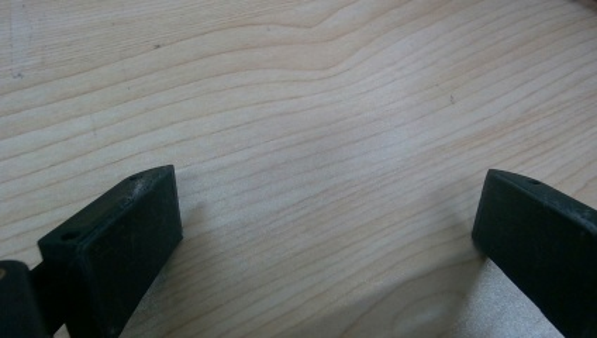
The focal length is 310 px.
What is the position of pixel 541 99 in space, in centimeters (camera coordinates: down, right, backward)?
(-2.8, 9.7, -12.2)

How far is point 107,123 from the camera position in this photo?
4.49 inches

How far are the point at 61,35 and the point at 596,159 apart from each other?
0.721 ft

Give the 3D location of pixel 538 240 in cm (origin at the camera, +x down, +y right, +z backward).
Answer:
(1.5, 5.0, -6.3)

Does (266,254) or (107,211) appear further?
(266,254)

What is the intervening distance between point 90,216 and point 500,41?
0.164 meters

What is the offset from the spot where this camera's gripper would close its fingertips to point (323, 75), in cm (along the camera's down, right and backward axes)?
(-4.6, 0.0, -1.1)

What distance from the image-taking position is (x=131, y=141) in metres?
0.111

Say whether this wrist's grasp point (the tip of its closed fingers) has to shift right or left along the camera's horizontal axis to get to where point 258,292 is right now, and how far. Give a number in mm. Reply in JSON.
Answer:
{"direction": "left", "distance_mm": 22}

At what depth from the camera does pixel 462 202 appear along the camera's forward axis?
103 mm

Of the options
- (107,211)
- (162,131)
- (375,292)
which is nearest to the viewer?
(107,211)

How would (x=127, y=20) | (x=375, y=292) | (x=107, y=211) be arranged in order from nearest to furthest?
1. (x=107, y=211)
2. (x=375, y=292)
3. (x=127, y=20)

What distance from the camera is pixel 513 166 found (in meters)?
0.109

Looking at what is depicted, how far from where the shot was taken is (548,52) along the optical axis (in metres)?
0.132

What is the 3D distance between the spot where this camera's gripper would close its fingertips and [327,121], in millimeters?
26

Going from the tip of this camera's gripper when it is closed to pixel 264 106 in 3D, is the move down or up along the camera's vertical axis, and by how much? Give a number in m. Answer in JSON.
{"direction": "up", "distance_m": 0.032}

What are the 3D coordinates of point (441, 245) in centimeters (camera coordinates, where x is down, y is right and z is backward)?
(2.4, 4.5, -9.7)

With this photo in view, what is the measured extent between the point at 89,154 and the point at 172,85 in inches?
1.56

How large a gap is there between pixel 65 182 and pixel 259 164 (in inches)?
2.63

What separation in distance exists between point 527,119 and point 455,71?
3.3 cm

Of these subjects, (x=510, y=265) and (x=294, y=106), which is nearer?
(x=510, y=265)

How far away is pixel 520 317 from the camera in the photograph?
8.9cm

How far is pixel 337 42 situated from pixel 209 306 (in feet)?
0.371

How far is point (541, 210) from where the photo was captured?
6.1 centimetres

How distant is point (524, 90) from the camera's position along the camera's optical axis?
12.3cm

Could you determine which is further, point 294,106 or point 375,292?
point 294,106

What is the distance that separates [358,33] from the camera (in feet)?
0.444
